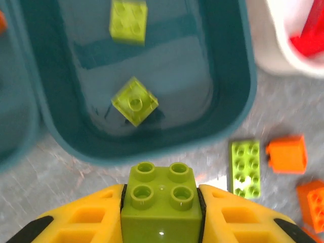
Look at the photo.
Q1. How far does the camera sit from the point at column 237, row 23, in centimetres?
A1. About 16.0 cm

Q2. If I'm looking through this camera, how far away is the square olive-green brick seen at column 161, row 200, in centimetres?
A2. About 7.9 cm

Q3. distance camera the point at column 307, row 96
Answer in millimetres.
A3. About 228 mm

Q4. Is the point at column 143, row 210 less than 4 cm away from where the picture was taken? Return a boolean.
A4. False

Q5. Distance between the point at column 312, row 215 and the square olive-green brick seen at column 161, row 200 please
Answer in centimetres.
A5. About 23.6 cm

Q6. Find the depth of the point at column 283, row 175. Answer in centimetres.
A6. About 23.4 cm

